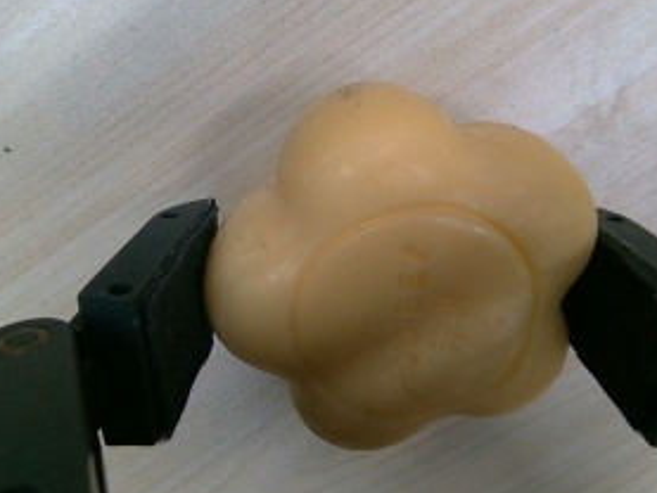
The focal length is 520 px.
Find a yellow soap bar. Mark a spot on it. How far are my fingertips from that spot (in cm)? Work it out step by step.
Where the fingertips would meet: pixel (397, 246), depth ~ 11.2 cm
Yellow soap bar: pixel (397, 264), depth ~ 7.5 cm
Ahead = object depth - fingertip depth = 7.5 - 11.2 = -3.7 cm
Right of the fingertips ~ -0.3 cm
Down from the fingertips ~ 0.2 cm
Straight-line distance = sqrt(ahead**2 + right**2 + down**2) = sqrt((-3.7)**2 + (-0.3)**2 + 0.2**2) = 3.7 cm
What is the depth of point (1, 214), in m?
0.113
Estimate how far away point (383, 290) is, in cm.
7.6
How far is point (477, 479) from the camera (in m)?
0.137
